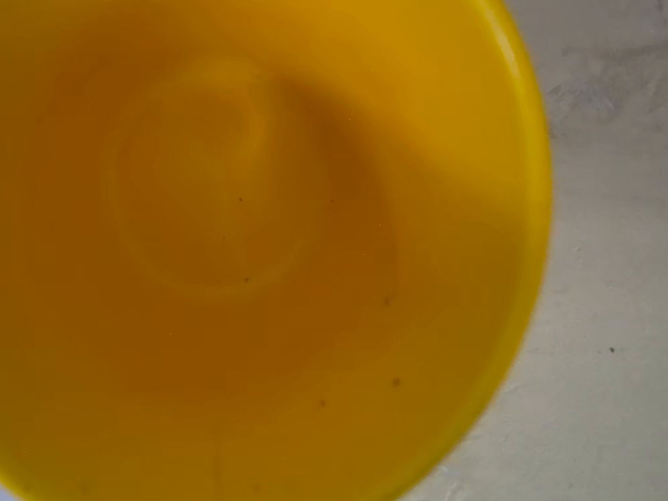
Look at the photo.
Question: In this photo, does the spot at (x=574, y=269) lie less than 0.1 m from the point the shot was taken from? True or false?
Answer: false

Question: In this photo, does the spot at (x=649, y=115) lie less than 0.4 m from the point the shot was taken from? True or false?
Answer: true

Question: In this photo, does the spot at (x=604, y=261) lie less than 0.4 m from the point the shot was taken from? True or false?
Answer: true

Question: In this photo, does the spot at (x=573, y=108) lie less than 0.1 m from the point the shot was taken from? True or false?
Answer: false

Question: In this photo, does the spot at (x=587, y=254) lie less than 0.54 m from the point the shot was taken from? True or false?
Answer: true

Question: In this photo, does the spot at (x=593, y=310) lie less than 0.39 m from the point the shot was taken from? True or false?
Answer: true

